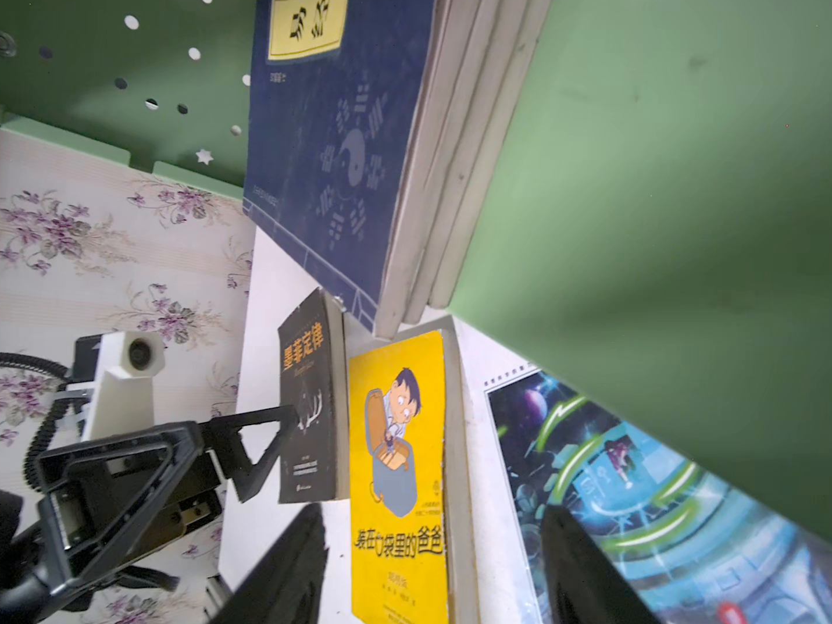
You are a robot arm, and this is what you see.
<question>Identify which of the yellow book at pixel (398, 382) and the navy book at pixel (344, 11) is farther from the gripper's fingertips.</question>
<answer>yellow book</answer>
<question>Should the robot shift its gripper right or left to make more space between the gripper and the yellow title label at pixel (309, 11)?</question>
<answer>right</answer>
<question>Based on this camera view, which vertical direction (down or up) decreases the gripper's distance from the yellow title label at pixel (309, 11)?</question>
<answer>up</answer>
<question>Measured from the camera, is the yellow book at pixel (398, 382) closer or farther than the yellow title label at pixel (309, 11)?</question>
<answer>farther</answer>
